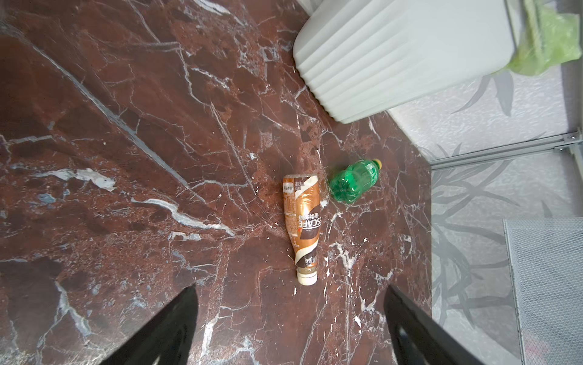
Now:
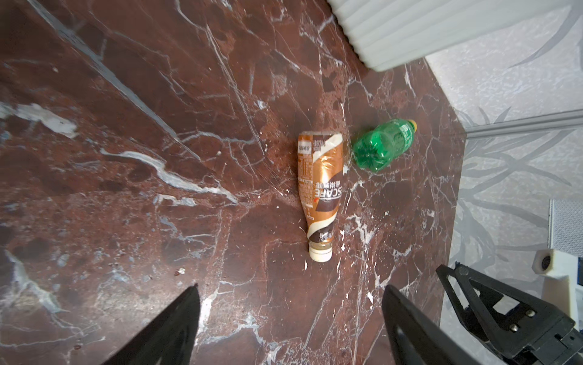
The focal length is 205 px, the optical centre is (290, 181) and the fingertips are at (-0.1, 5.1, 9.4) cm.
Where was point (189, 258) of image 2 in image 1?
[195, 285]
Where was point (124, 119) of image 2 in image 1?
[149, 175]
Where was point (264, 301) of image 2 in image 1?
[259, 325]
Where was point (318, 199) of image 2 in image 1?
[302, 229]
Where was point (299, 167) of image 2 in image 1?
[285, 203]
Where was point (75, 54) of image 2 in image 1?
[118, 131]
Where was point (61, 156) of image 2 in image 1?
[102, 205]
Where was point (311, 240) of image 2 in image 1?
[298, 266]
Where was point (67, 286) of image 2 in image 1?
[98, 312]
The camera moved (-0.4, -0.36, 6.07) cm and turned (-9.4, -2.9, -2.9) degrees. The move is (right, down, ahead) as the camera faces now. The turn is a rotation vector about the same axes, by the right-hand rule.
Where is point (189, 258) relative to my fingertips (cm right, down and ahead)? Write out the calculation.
In image 1: (195, 285)
Lens distortion: small
Corrected for the turn = (195, 285) rotated by (9.4, 2.9, 2.9) degrees = (209, 240)
Parallax in x = 209 - 189 = 20 px
Pixels from centre = 209 - 290 = -81 px
Depth = (focal length · move right - pixels from centre · move ahead) / parallax = (205 · (-0.4) - (-81) · 6.07) / 20 = (-82 - (-491.67)) / 20 = 409.67 / 20 = 20.5 cm
Right of the camera ≈ -10.2 cm
Down from the camera ≈ 7.1 cm
Offset = (right, down, depth) - fingertips = (-10.2, 7.1, 20.5) - (-0.1, 5.1, 9.4) = (-10.1, 2.0, 11.1) cm
Between the fingers? no
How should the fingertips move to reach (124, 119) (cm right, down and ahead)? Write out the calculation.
In image 1: (149, 175)
Lens distortion: small
Corrected for the turn = (149, 175) rotated by (9.4, 2.9, 2.9) degrees = (162, 135)
Parallax in x = 162 - 124 = 38 px
Pixels from centre = 162 - 290 = -128 px
Depth = (focal length · move right - pixels from centre · move ahead) / parallax = (205 · (-0.4) - (-128) · 6.07) / 38 = (-82 - (-776.96)) / 38 = 694.96 / 38 = 18.3 cm
Right of the camera ≈ -14.9 cm
Down from the camera ≈ -5.2 cm
Offset = (right, down, depth) - fingertips = (-14.9, -5.2, 18.3) - (-0.1, 5.1, 9.4) = (-14.8, -10.3, 8.9) cm
Between the fingers? no
